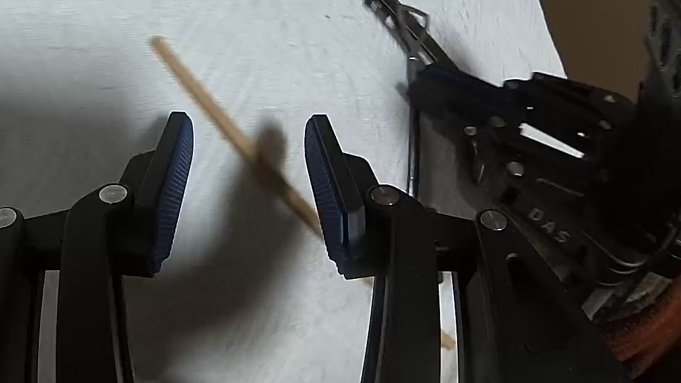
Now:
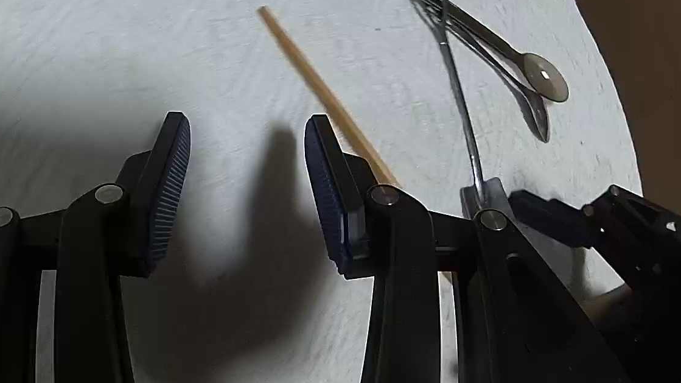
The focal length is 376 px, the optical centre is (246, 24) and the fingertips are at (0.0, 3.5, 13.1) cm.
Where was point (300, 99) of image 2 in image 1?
[235, 76]
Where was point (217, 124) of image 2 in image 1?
[146, 92]
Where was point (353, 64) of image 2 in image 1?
[296, 48]
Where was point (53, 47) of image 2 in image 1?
out of view
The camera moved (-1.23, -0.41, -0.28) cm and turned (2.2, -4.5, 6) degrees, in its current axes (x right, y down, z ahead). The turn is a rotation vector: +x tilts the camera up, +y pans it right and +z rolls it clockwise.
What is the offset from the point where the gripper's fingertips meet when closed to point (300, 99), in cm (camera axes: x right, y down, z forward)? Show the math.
In image 1: (235, 76)
Lens distortion: small
Without the rotation = (235, 76) rotated by (-2.2, 4.5, -6) degrees = (271, 90)
Disparity in x = 271 - 300 = -29 px
Pixels from centre = 271 - 246 = 25 px
Depth = (focal length * move right - pixels from centre * move ahead) / disparity = (376 * (-1.23) - 25 * (-0.28)) / (-29) = (-462.48 - (-7)) / (-29) = -455.48 / (-29) = 15.7 cm
Right of the camera = (x - centre x) * depth / focal length = (300 - 246) * 15.7 / 376 = 2.3 cm
Down from the camera = (y - centre y) * depth / focal length = (99 - 24) * 15.7 / 376 = 3.1 cm
Offset = (right, down, depth) - fingertips = (2.3, 3.1, 15.7) - (0.0, 3.5, 13.1) = (2.3, -0.4, 2.6) cm
Between the fingers? no
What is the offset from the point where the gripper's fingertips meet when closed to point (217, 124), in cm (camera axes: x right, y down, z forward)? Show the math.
In image 1: (146, 92)
Lens distortion: too large to triangulate
Depth ~ 13.6 cm
Right of the camera = (x - centre x) * depth / focal length = (217 - 246) * 13.6 / 376 = -1.0 cm
Down from the camera = (y - centre y) * depth / focal length = (124 - 24) * 13.6 / 376 = 3.6 cm
Offset = (right, down, depth) - fingertips = (-1.0, 3.6, 13.6) - (0.0, 3.5, 13.1) = (-1.0, 0.1, 0.5) cm
Between the fingers? yes
